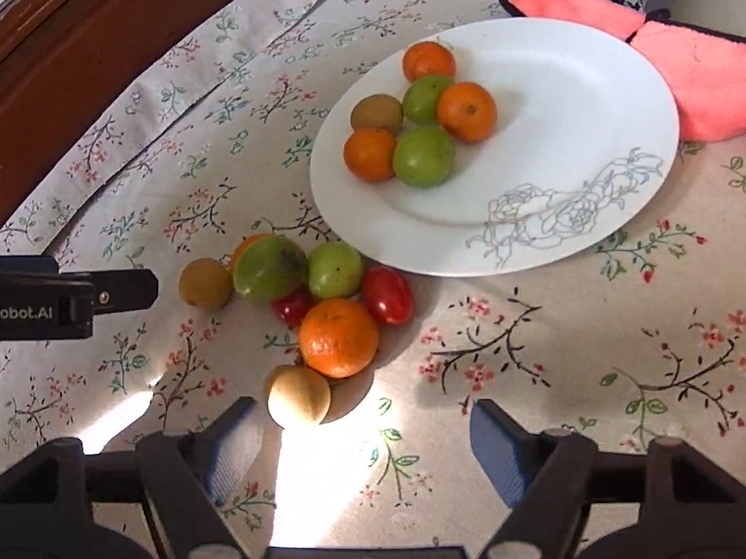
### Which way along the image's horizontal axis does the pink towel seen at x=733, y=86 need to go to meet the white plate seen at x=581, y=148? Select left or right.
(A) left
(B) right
A

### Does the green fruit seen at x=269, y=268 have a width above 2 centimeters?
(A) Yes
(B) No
A

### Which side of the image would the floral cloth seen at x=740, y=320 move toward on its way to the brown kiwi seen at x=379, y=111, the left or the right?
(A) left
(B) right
A

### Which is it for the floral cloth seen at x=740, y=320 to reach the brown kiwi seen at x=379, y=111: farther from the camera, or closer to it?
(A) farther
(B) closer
A

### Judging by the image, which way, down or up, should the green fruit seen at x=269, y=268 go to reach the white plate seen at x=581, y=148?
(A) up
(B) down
A

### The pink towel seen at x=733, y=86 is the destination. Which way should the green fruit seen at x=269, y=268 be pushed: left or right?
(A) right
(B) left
A

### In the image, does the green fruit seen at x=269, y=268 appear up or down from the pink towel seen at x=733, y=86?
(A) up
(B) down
B

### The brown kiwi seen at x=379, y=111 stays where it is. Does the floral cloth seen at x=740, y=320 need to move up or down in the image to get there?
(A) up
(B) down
A

